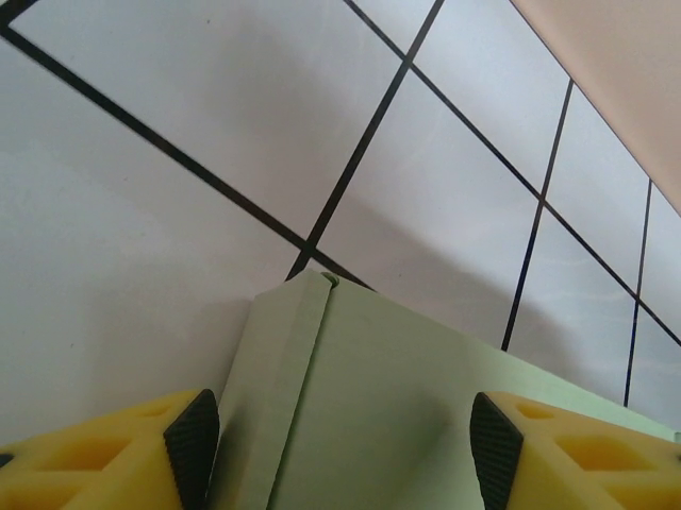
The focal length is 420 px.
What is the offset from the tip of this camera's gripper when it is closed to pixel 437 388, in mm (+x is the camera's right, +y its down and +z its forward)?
(22, -4, 4)

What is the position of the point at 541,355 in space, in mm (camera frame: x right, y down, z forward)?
(93, 45, 193)

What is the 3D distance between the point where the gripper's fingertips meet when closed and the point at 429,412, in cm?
1.9

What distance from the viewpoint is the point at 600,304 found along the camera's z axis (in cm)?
22.8

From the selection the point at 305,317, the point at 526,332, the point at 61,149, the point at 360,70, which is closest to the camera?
the point at 305,317

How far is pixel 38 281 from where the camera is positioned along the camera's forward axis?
0.098 m

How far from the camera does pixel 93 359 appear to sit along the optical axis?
10.1cm

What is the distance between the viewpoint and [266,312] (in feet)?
0.349

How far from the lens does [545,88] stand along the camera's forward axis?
0.237m

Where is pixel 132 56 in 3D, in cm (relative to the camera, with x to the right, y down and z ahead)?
(-5.9, -5.7, 11.9)

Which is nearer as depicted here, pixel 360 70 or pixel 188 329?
pixel 188 329

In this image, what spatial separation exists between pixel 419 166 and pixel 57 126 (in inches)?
4.88

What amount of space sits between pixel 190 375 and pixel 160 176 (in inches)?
2.18

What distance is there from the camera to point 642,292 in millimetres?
256

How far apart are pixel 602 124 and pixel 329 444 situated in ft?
0.920

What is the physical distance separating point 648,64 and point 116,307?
1.083 ft

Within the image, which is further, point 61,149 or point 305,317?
point 61,149

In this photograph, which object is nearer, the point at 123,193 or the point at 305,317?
the point at 305,317

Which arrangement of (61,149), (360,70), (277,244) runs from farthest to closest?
1. (360,70)
2. (277,244)
3. (61,149)

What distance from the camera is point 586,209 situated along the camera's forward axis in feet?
0.779

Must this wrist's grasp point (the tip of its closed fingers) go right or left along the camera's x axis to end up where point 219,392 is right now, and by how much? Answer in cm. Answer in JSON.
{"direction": "left", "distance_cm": 3.4}

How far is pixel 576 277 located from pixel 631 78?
6.16 inches

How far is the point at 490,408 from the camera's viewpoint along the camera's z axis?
0.083 metres

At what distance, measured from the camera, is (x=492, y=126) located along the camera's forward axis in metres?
0.204

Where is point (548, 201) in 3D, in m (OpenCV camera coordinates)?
(0.110, -0.029, 0.219)

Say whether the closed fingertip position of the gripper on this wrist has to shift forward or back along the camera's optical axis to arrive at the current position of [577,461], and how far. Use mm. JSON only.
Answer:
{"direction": "back", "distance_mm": 23}

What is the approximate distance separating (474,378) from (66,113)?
124 millimetres
